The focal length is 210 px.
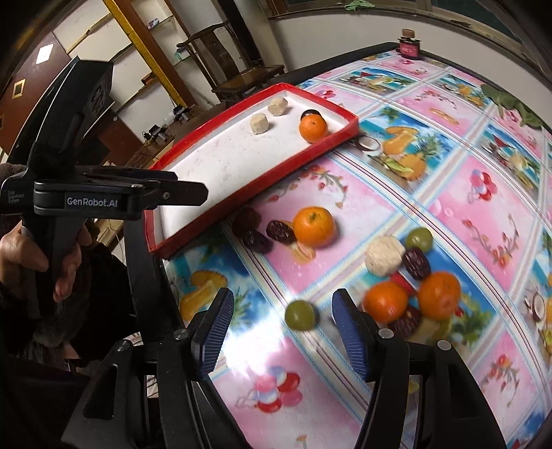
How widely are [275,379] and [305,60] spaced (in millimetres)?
2223

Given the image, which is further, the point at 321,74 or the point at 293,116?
the point at 321,74

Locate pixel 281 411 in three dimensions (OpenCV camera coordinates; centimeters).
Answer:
(0.0, 14.5, 13.3)

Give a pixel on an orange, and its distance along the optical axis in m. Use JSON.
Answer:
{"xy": [313, 226], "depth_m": 0.170}

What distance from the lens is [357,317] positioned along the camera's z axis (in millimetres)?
87

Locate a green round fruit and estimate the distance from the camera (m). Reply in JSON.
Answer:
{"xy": [300, 314], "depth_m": 0.151}

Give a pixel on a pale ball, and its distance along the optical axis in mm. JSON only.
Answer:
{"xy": [384, 256], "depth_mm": 148}

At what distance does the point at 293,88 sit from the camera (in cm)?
29.5

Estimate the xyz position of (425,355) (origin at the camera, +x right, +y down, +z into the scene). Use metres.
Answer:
(0.058, 0.047, 0.061)

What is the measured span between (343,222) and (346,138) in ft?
0.36

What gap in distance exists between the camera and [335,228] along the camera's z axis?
0.588 feet

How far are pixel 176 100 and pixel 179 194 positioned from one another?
2034 mm

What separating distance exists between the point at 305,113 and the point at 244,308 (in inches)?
9.80

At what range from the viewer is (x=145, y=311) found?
21.7 cm

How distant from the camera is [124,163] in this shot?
1.58m

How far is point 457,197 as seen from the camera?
164 mm

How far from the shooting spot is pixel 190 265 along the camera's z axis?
22.6 cm

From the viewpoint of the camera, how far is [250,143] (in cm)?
28.9

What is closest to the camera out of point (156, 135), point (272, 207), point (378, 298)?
point (378, 298)

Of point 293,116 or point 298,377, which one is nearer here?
point 298,377

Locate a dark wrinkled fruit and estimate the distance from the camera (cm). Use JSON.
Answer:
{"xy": [279, 232], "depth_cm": 19.3}
